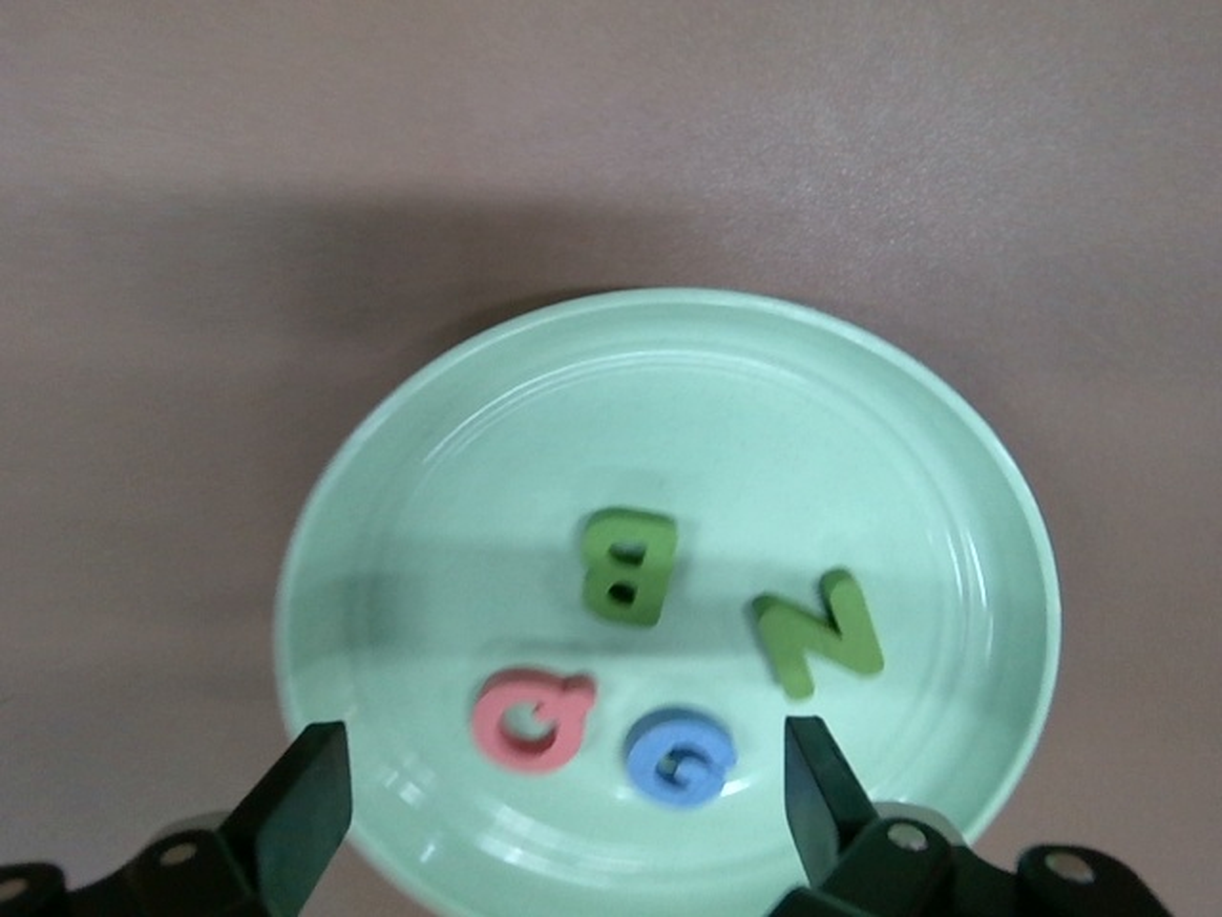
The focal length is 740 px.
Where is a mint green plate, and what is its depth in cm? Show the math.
Position in the image: (804, 449)
Endpoints: (279, 602), (1056, 602)
Size in the image = 1056 - 279 = 777 px
Physical size ~ 19.0 cm
Distance from the camera = focal length * physical size / size in the image = 740 * 19.0 / 777 = 18.1 cm
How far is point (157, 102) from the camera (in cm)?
17.3
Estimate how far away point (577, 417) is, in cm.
18.8
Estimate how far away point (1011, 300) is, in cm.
18.3
